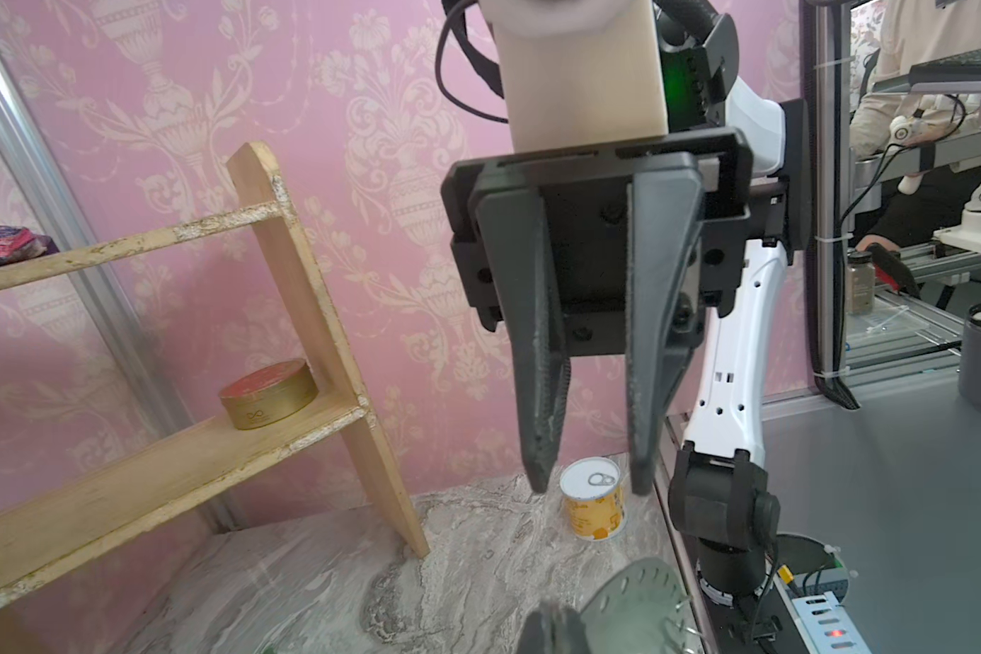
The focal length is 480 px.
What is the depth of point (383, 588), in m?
0.589
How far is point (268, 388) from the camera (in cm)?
54.2
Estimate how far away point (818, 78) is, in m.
0.577
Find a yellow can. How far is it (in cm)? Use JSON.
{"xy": [591, 479], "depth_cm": 58.3}
